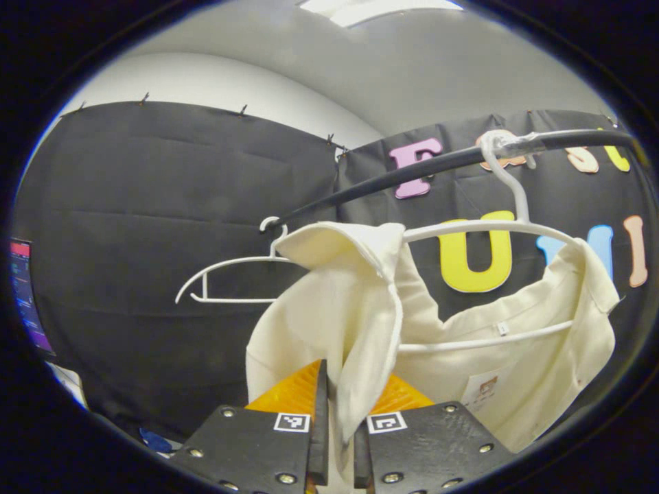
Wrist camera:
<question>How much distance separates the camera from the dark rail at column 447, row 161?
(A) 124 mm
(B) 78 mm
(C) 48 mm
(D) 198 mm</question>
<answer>D</answer>
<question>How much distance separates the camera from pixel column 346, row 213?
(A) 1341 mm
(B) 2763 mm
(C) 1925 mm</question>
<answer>A</answer>
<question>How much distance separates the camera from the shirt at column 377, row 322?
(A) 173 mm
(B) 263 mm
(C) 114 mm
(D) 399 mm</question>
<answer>C</answer>
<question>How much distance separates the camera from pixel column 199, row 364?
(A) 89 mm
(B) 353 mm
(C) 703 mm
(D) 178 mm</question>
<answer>C</answer>
